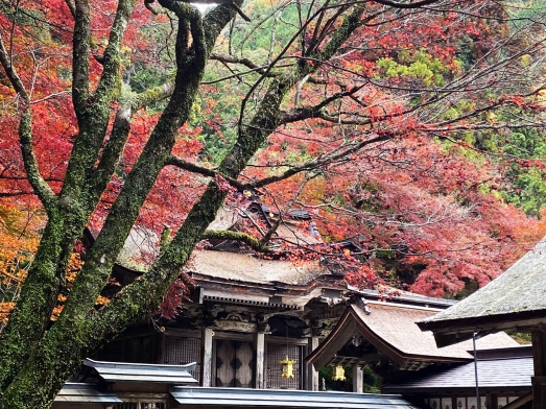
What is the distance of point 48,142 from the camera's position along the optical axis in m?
9.79

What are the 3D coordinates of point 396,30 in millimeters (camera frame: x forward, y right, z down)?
(7862, 1473, -2079)

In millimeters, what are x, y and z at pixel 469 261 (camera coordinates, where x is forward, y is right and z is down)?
(20468, 6054, 1753)

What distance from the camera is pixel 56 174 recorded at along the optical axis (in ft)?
32.2

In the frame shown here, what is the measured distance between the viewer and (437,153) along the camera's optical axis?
15932 millimetres

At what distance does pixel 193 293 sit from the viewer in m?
14.4

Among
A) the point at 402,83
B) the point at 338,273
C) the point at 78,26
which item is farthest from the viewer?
the point at 338,273

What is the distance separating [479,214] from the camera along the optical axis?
2115 centimetres

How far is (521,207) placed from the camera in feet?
82.6

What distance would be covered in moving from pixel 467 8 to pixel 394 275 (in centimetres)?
1573

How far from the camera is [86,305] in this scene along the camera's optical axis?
520 centimetres

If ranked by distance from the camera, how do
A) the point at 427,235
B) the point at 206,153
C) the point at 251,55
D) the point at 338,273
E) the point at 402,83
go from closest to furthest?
the point at 402,83
the point at 338,273
the point at 427,235
the point at 251,55
the point at 206,153

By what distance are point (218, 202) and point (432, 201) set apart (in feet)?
48.8

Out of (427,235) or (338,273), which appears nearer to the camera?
(338,273)

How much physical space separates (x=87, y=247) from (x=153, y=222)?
4.49 m

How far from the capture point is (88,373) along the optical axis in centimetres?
1096

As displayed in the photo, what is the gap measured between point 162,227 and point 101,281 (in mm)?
6497

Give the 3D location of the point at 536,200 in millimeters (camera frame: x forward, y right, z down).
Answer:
(25595, 10154, -144)

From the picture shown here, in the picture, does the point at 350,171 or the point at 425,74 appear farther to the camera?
the point at 425,74

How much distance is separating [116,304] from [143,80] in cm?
2662

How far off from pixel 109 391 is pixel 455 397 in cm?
596

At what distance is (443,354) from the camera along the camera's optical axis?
12015 mm

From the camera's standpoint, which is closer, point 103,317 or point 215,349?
point 103,317
